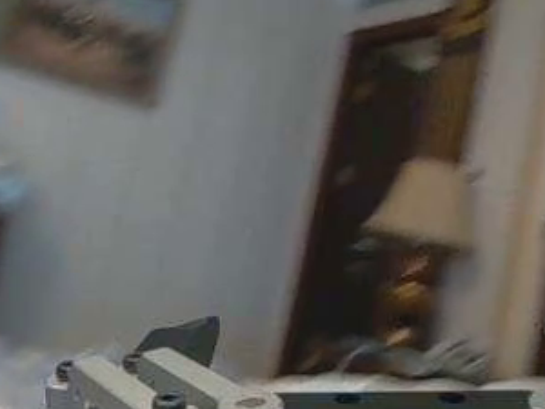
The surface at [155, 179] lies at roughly 3625 mm from the camera.
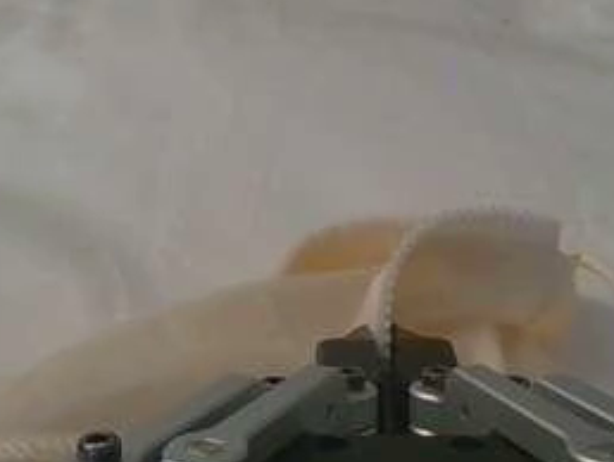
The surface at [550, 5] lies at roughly 523 mm from the camera.
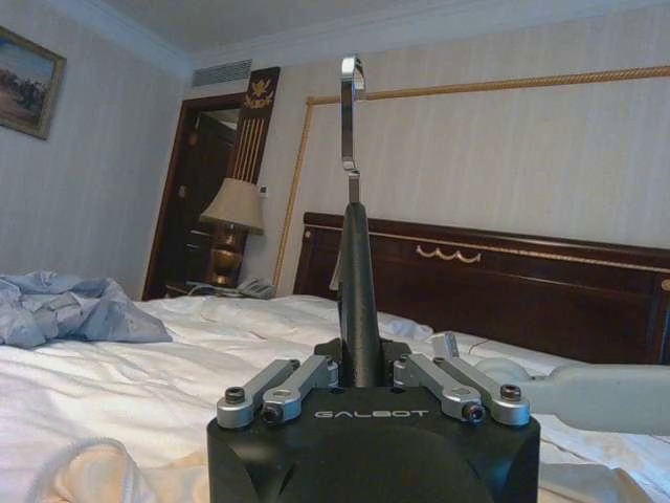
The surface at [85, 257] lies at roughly 3301 mm from the camera.
